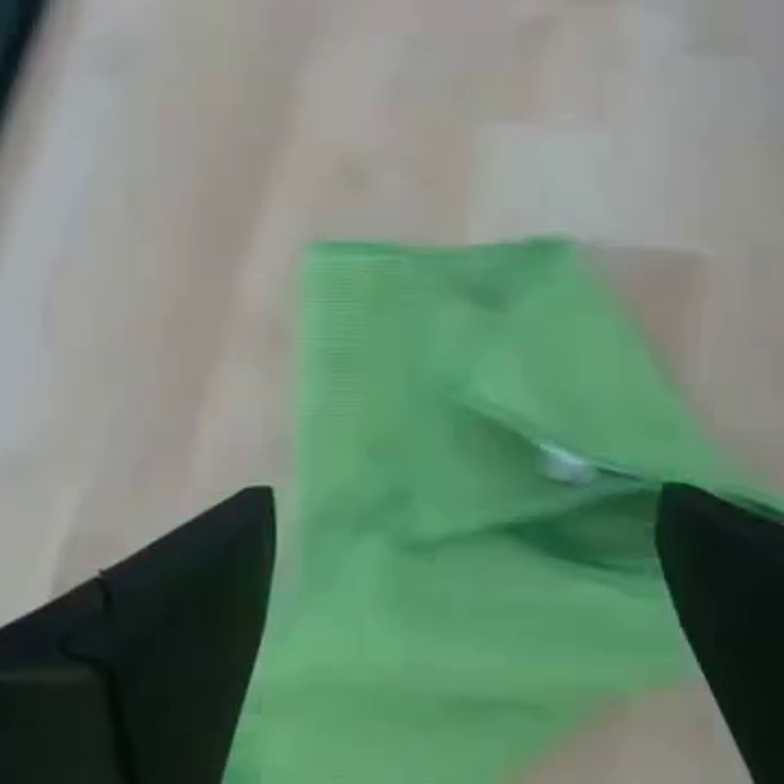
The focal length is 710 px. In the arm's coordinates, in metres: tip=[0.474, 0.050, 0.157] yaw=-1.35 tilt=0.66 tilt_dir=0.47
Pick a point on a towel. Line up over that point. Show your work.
Towel: at (464, 523)
Spot straight below the gripper: (517, 566)
Gap right in the picture: about -0.018 m
Gap up in the picture: about 0.015 m
Picture right, in the arm's axes = (cos(yaw), sin(yaw)) = (cos(-1.35), sin(-1.35)) = (0.219, -0.976)
Picture up, in the arm's axes = (-sin(yaw), cos(yaw)) = (0.976, 0.219)
Move = gap right * picture right + gap up * picture up = -0.018 * (0.219, -0.976) + 0.015 * (0.976, 0.219) = (0.011, 0.021) m
Target = tip + move = (0.474, 0.050) + (0.011, 0.021) = (0.485, 0.071) m
Length of the move = sqrt(0.011^2 + 0.021^2) = 0.024 m
Lined up before moving (within 0.02 m)? 0.024 >= 0.02, so no
